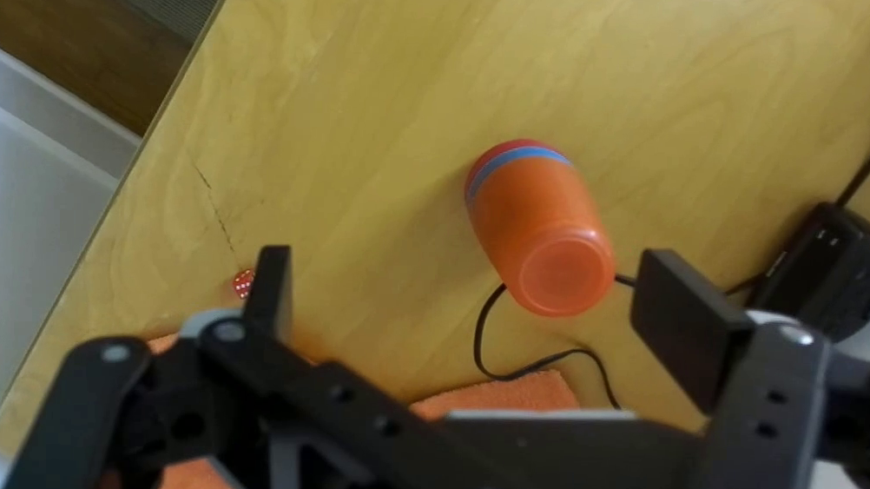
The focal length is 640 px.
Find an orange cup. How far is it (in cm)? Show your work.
Pixel: (529, 201)
Edge pixels: (487, 254), (593, 201)
Span in the image = sqrt((593 - 487)**2 + (254 - 201)**2) = 119 px
Real span ~ 6.4 cm
Depth = focal length * real span / span in the image = 640 * 6.4 / 119 = 34.4 cm
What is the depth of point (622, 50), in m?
0.398
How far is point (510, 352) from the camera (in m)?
0.493
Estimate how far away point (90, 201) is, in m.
1.052
